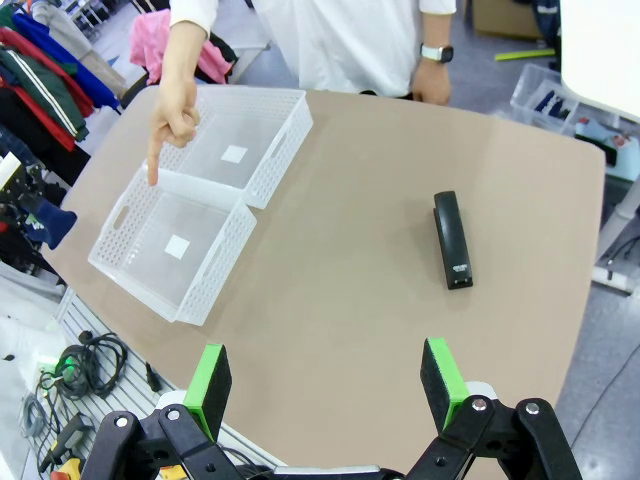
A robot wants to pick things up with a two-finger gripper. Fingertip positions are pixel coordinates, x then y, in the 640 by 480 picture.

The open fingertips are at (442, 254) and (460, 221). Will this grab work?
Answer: No

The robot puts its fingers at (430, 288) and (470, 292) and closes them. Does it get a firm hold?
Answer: No

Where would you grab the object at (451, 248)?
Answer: [[434, 245], [471, 240]]

